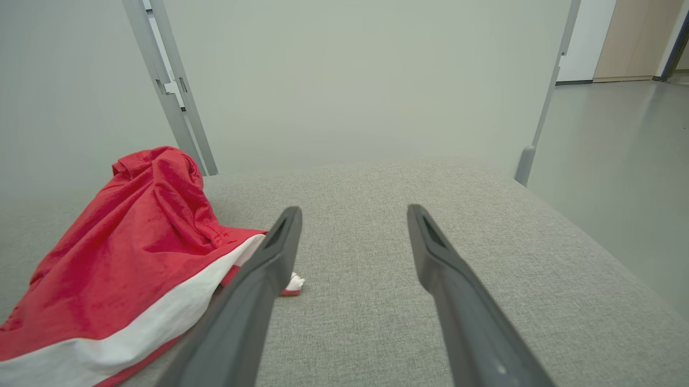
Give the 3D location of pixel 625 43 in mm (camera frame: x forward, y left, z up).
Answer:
(2774, -3142, 1664)

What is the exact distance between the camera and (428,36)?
2.108ft

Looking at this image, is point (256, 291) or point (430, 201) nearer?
point (256, 291)

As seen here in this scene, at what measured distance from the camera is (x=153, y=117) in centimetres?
68.1

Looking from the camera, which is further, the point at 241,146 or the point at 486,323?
the point at 241,146

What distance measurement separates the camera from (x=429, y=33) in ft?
2.096

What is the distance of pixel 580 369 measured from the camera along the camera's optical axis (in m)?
0.173

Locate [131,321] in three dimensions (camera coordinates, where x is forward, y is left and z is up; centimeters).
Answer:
(18.8, 15.3, -9.3)

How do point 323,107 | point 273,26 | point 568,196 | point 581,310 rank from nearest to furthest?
point 581,310 → point 273,26 → point 323,107 → point 568,196

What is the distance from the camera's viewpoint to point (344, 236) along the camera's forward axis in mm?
292

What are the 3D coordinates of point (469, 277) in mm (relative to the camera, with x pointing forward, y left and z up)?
(74, -35, -24)

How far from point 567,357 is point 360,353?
0.146 m

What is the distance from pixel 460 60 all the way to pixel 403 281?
0.652 m

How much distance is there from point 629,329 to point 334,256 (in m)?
0.246

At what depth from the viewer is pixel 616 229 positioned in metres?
1.288

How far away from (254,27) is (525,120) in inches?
30.46

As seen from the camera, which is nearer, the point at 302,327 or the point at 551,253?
the point at 302,327

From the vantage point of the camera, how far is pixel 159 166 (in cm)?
25.1

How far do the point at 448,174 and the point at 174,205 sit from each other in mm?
366

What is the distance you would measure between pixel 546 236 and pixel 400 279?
0.592ft

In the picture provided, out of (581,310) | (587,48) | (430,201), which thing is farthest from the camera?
(587,48)

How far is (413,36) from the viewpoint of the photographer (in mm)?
640

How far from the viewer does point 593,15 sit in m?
2.730
